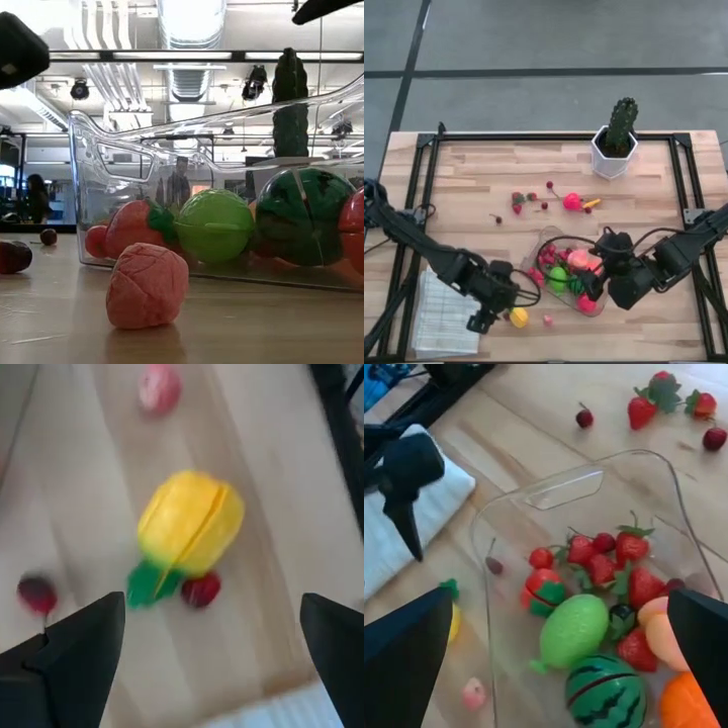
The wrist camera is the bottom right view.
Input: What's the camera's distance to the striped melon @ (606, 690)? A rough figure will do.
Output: 229 mm.
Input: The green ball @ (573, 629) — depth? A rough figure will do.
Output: 273 mm.
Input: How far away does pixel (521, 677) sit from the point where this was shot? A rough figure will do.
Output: 319 mm.
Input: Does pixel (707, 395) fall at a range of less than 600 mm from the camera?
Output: Yep.
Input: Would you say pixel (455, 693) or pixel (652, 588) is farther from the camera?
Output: Pixel (455, 693).
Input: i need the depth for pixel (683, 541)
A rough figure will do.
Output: 323 mm.
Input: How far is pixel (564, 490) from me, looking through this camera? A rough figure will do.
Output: 397 mm.
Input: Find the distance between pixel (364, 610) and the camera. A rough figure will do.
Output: 423 mm.
